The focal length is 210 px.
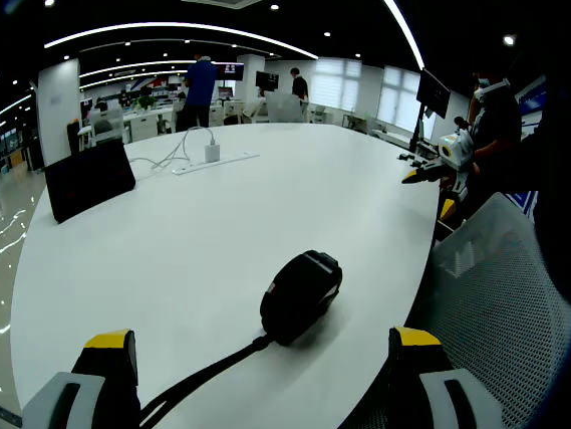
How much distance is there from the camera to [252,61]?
5.07 metres

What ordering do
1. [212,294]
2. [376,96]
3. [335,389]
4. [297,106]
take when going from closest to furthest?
1. [335,389]
2. [212,294]
3. [297,106]
4. [376,96]

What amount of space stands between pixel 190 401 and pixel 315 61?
6.99 meters

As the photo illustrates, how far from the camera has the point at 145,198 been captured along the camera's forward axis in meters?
0.38

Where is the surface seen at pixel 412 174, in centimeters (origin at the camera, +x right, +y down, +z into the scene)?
(31.7, -10.3, 45.7)

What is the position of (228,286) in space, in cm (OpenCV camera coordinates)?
(-6.9, 8.7, 24.1)

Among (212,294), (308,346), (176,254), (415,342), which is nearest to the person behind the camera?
(415,342)

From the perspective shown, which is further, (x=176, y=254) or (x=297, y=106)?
(x=297, y=106)

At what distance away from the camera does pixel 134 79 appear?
167.70 inches

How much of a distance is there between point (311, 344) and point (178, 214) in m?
0.30

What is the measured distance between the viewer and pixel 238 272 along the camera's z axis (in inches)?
10.34

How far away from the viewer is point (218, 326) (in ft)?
0.64

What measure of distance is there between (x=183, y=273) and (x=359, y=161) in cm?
79.5

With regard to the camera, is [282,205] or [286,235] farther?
[282,205]

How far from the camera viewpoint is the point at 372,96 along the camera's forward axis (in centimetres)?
452.6

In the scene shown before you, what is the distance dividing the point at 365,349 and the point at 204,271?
21.9 cm

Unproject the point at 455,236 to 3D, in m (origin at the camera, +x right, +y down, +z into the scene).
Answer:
(0.358, 0.039, 0.342)

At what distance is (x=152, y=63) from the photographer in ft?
13.72

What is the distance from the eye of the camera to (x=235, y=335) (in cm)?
18.9

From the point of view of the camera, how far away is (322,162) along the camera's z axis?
28.29 inches

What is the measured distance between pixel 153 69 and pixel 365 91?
241.21 inches

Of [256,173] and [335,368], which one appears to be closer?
[335,368]

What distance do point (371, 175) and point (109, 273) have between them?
2.490 feet
